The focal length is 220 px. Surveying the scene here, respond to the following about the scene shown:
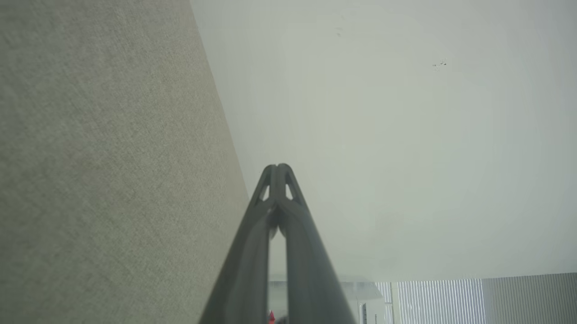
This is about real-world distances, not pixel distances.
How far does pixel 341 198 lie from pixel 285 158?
27.3 cm

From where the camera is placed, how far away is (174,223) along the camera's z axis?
0.214 m

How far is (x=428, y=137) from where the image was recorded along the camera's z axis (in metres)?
0.653

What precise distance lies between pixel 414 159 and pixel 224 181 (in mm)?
615

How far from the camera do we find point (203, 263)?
26.0cm

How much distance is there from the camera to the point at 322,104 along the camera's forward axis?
0.617 m

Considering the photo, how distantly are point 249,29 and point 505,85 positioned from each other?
2.139ft

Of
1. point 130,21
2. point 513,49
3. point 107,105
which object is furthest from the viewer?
point 513,49

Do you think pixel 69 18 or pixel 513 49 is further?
pixel 513 49

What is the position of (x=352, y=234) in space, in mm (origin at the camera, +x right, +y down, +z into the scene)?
(261, 328, 897)

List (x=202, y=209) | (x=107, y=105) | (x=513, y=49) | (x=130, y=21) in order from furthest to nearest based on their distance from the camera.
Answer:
(x=513, y=49), (x=202, y=209), (x=130, y=21), (x=107, y=105)

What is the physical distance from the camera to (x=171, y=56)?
0.230 m

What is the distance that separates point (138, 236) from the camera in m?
0.172

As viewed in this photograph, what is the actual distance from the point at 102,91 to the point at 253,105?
0.495 metres

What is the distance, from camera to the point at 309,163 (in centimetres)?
73.6

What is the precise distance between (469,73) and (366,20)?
0.293 m

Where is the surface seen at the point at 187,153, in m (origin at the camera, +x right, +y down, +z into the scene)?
(-0.113, 0.000, 0.247)

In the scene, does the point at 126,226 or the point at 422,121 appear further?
the point at 422,121

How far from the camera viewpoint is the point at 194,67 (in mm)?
279

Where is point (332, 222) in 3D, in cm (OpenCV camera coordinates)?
(17.8, 28.4, 90.5)

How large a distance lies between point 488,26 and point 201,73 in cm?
62.4

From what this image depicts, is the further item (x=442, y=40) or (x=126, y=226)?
(x=442, y=40)

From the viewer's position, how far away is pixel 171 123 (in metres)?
0.220
